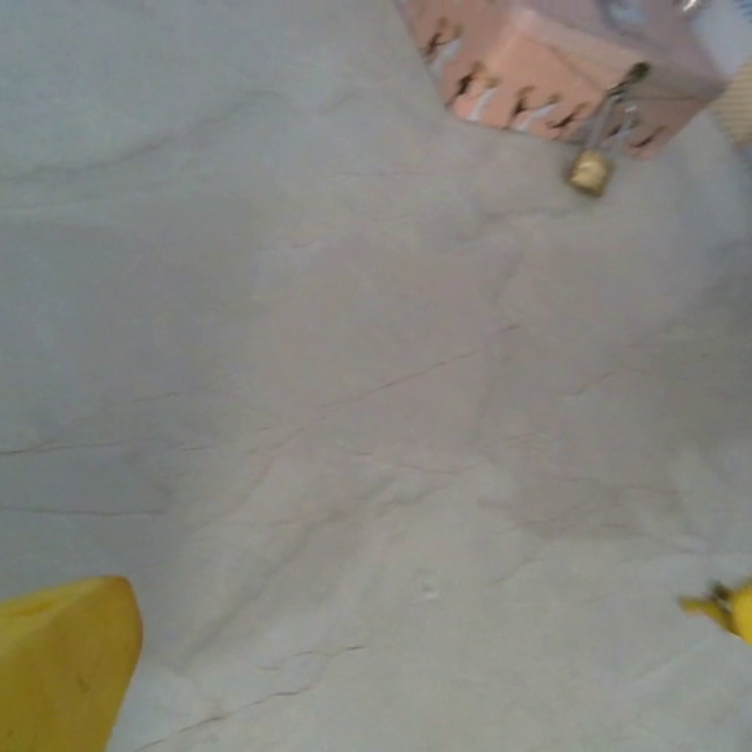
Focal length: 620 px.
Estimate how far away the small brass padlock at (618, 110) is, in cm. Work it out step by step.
Real span ≈ 9.6 cm
Endpoints: (581, 191), (641, 63)
Span in the image = √((641 - 581)² + (191 - 63)²) = 141 px
Distance = focal length · real span / span in the image = 620 · 9.6 / 141 = 42.2 cm
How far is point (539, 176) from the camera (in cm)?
44.3
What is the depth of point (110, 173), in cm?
25.8
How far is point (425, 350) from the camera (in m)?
0.304
